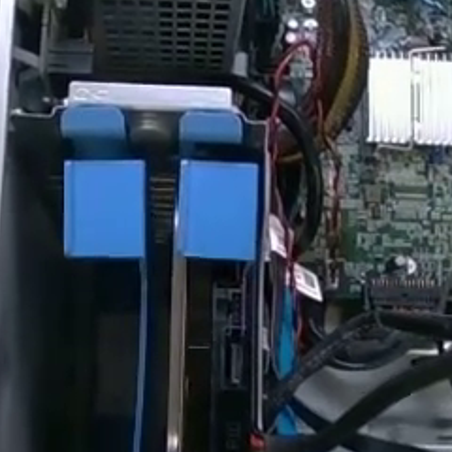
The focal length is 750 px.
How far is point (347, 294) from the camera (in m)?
0.332
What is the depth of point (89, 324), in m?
0.332
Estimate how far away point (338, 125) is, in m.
0.286
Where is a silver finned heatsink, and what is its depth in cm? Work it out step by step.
Pixel: (417, 87)
Edges: (416, 53), (416, 144)
Span in pixels = 144 − 53 = 91 px
True span ≈ 4.3 cm
Distance = focal length × true span ÷ span in pixels = 750 × 4.3 ÷ 91 = 35.4 cm
